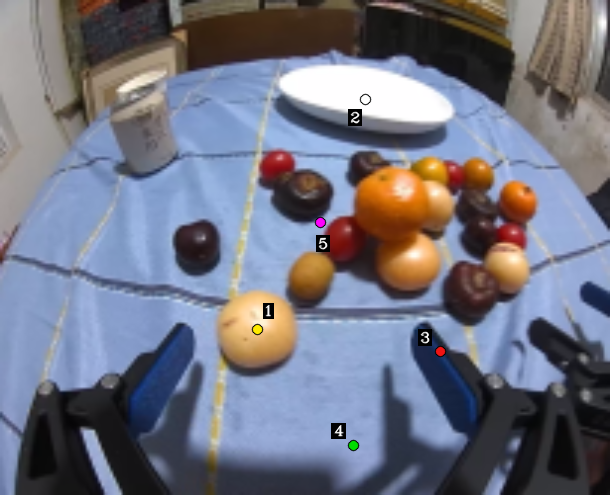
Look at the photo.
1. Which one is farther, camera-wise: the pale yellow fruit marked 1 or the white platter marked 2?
the white platter
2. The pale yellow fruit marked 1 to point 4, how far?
roughly 8.2 centimetres
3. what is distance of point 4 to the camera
roughly 10.9 centimetres
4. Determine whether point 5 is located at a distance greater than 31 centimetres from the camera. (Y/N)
N
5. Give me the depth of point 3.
roughly 8.3 centimetres
